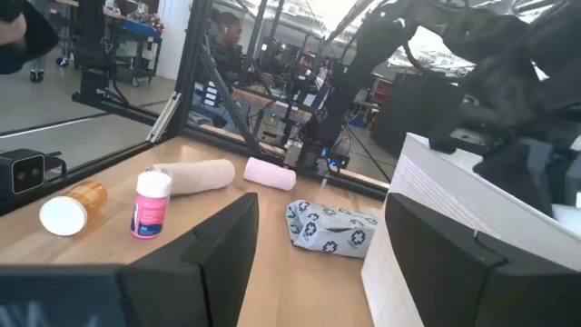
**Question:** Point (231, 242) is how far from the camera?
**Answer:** ~3.0 inches

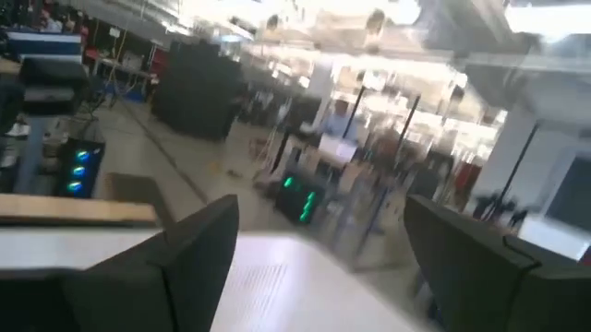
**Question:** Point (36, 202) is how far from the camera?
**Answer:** ~20.5 inches

